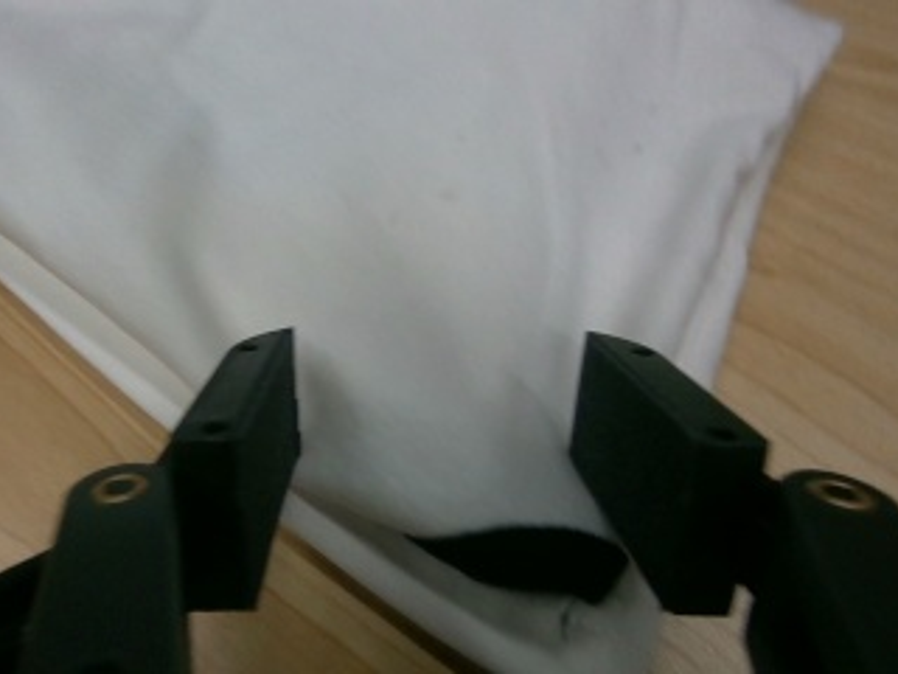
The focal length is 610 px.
The vertical direction in the picture that takes the white fabric at 444,181 to the black strip at 540,560 is down.
toward the black strip at 540,560, the camera-relative depth direction for the white fabric at 444,181: closer
